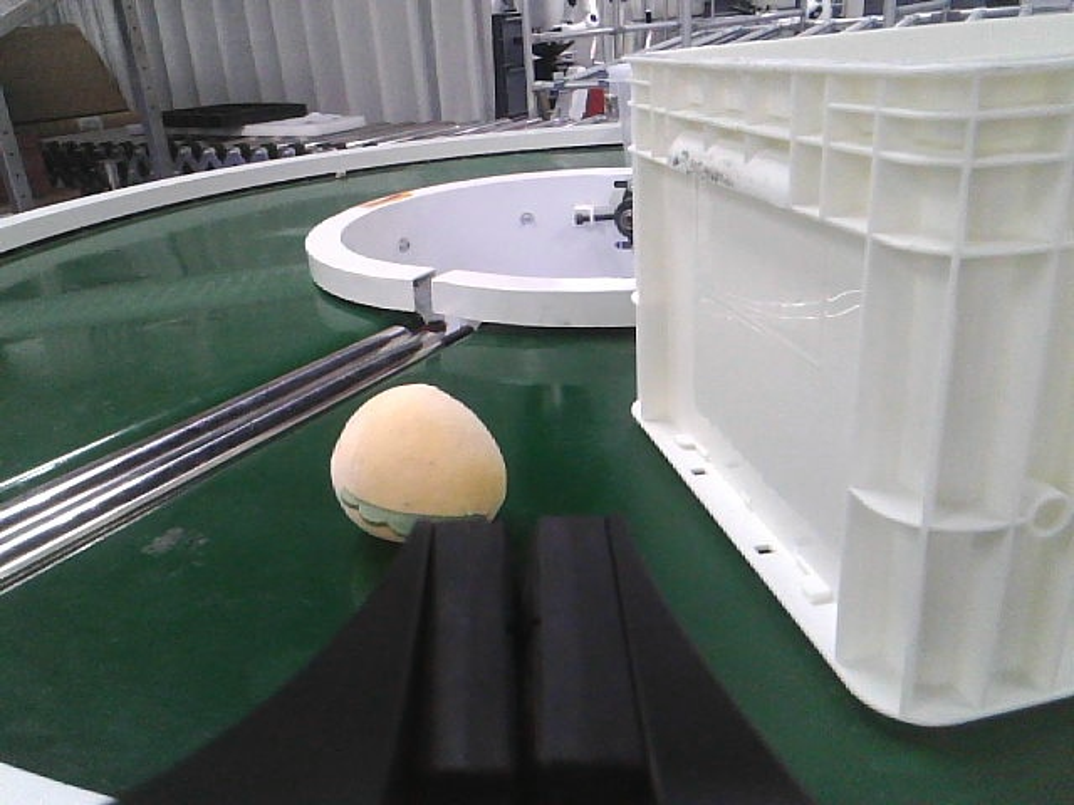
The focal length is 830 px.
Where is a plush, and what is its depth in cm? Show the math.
Location: (418, 462)
Edge pixels: (331, 481), (495, 440)
Apparent size = sqrt((495 - 331)^2 + (481 - 440)^2) = 169 px
Real size ≈ 8.3 cm
Distance from the camera = focal length * real size / apparent size = 830 * 8.3 / 169 = 40.8 cm
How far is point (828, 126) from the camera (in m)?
0.27
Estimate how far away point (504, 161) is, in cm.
169.0
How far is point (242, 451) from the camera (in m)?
0.54
